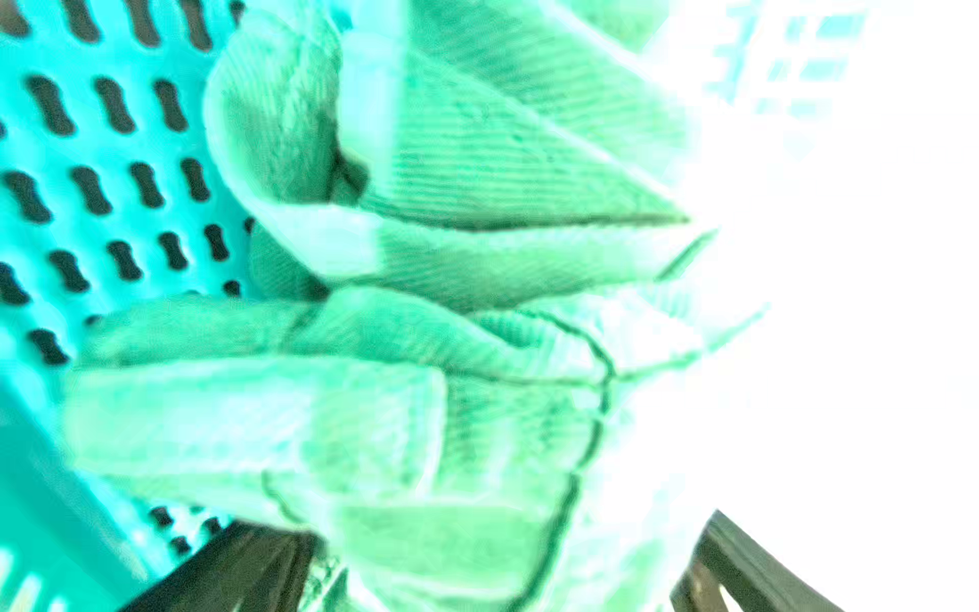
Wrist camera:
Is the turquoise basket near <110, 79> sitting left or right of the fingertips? left
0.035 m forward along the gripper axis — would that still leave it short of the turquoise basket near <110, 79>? no
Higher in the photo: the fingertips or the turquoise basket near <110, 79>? the turquoise basket near <110, 79>
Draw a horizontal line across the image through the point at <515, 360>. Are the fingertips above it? no
